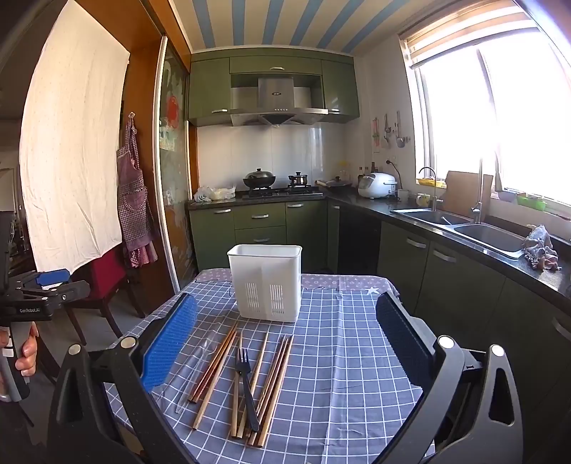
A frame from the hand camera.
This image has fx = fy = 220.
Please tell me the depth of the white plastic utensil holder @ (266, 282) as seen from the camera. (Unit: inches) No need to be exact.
Around 17 in.
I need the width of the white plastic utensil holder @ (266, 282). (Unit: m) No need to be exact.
Around 0.14 m across.
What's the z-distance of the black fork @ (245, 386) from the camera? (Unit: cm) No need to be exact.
I'd say 28 cm.
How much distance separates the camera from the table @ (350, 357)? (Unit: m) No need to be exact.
Approximately 0.34 m.
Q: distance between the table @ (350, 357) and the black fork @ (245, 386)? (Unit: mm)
Around 186 mm, point to point.
